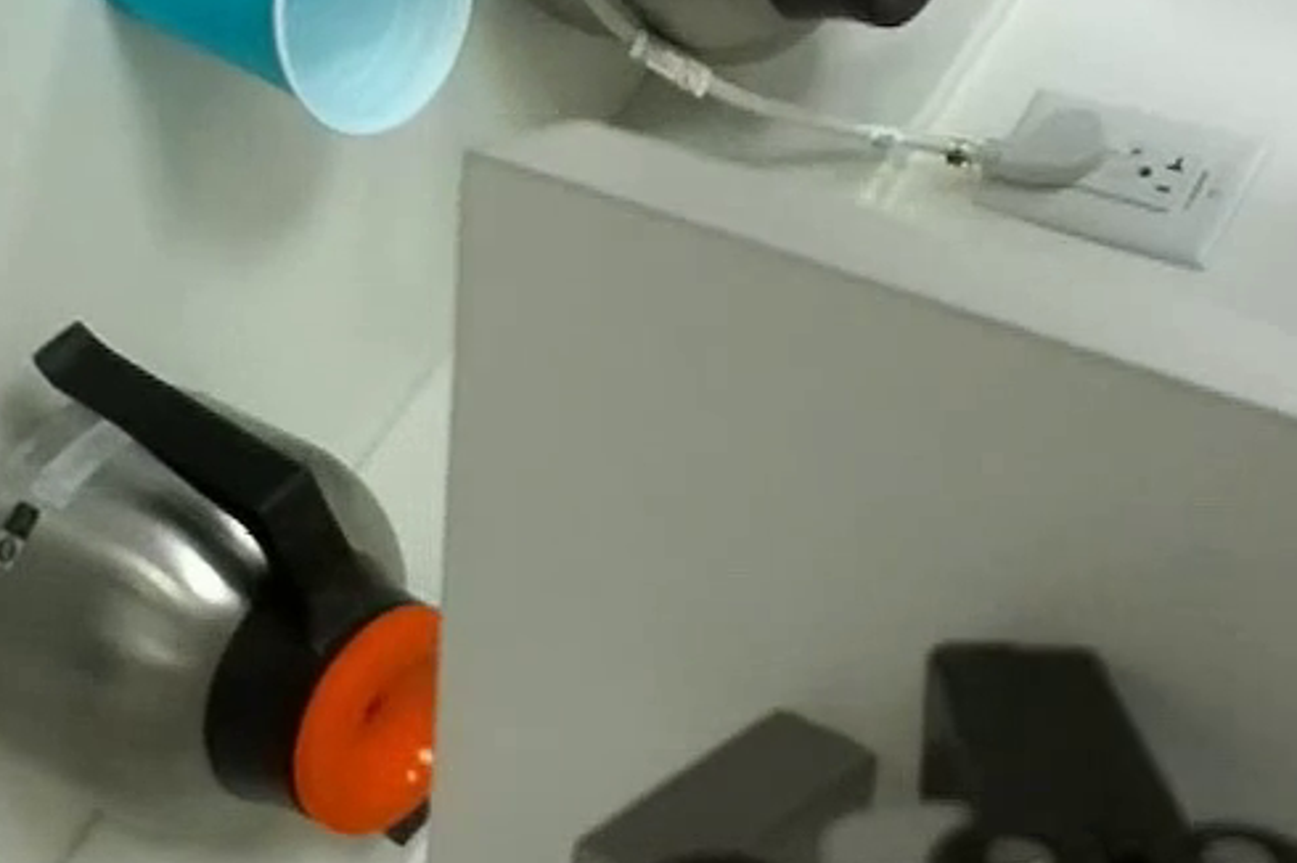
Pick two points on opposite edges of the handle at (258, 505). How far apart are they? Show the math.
True size ≈ 14.6 cm
Edge pixels: (84, 326), (370, 620)
Size in the image = √((370 - 84)² + (620 - 326)²) = 410 px
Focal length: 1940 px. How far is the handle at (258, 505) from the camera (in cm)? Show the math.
Depth = focal length × true size / size in the image = 1940 × 14.6 / 410 = 69.1 cm
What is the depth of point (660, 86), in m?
0.985
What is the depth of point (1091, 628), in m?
0.165
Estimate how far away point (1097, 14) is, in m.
0.984
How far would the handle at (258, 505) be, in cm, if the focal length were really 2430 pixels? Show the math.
Depth = focal length × true size / size in the image = 2430 × 14.6 / 410 = 86.5 cm
